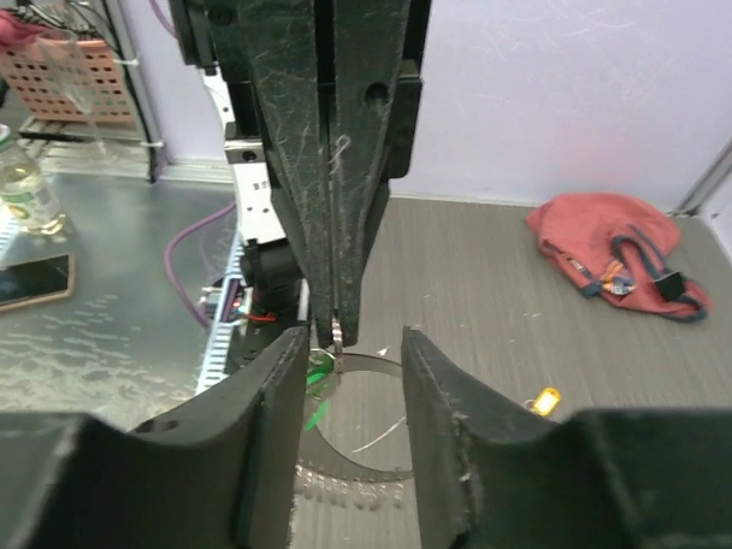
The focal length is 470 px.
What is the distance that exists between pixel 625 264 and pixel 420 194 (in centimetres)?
37.9

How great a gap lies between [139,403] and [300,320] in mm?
229

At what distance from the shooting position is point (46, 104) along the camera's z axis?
2.835ft

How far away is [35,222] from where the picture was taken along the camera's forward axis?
2.297 ft

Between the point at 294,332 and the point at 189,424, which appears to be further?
the point at 294,332

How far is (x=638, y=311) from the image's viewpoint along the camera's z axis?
2.383ft

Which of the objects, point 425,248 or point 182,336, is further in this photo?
point 425,248

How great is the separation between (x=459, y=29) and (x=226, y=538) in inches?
29.57

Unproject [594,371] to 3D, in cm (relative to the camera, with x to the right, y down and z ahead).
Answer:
(31.6, 13.4, 65.3)

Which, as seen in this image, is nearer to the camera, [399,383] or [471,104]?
[399,383]

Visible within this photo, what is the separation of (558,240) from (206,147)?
61.4cm

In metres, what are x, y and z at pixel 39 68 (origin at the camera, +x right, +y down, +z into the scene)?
(-0.554, -0.350, 0.792)

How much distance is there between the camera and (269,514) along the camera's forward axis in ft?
0.284

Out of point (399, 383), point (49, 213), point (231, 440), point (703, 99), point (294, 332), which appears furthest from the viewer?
point (703, 99)

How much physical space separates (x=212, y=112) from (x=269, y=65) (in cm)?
71.0

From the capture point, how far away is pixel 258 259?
554mm

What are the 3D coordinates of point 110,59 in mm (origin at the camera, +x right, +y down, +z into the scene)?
(-412, -346, 754)

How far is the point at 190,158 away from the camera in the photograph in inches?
33.28

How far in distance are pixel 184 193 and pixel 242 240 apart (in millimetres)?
329

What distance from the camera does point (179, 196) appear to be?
2.646ft

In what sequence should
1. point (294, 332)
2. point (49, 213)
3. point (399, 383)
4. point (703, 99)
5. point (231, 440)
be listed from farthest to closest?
point (703, 99) > point (49, 213) > point (399, 383) > point (294, 332) > point (231, 440)

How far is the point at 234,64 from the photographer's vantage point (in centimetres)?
15.7

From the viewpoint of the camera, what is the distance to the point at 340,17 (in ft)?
0.430
